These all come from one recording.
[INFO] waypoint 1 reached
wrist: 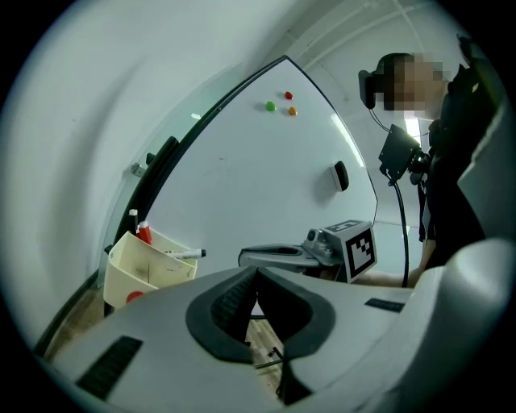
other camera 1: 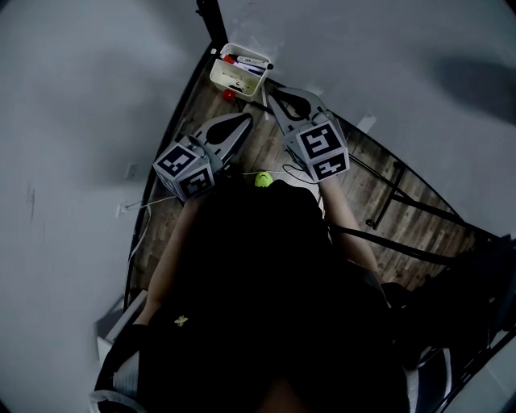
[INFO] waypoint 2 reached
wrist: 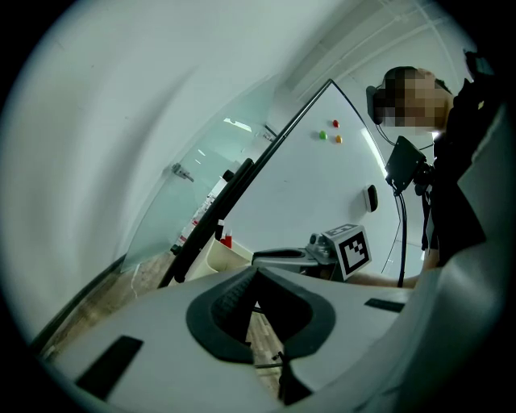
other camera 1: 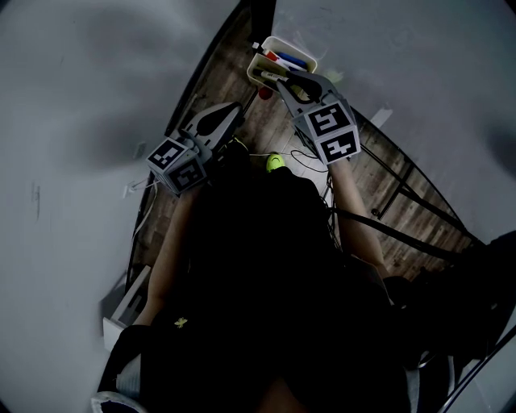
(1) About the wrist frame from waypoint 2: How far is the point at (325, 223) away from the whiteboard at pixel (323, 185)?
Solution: 11.6cm
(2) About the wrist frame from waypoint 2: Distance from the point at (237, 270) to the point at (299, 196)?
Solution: 25.8cm
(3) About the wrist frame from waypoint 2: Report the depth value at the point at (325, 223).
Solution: 34.2cm
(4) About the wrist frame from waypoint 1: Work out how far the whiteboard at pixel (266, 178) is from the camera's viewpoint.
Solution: 26.7cm
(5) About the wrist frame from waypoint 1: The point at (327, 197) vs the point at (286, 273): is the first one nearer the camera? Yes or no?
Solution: No
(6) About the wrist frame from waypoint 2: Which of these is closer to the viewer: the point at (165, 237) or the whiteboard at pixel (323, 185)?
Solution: The whiteboard at pixel (323, 185)
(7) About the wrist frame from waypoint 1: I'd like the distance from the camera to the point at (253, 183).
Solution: 25.5cm
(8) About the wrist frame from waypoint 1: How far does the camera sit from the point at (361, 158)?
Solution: 49.1cm
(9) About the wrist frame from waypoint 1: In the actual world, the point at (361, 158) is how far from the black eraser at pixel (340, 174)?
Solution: 32.3cm
